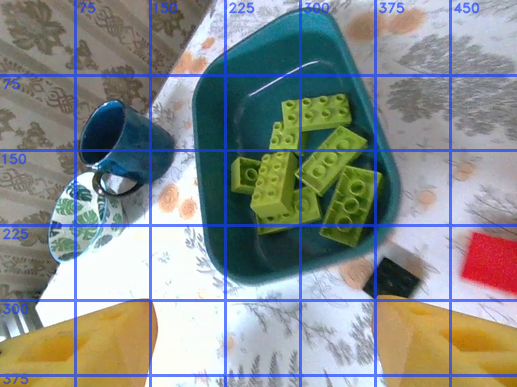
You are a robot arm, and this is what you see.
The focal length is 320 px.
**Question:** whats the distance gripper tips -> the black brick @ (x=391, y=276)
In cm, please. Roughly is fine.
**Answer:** 17 centimetres.

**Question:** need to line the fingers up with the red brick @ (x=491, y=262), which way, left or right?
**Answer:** Right.

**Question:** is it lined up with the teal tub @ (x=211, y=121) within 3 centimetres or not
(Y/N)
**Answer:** N.

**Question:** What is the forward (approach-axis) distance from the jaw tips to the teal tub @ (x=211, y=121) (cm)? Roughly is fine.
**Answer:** 28 centimetres.

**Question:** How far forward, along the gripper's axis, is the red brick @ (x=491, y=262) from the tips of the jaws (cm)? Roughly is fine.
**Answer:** 9 centimetres.

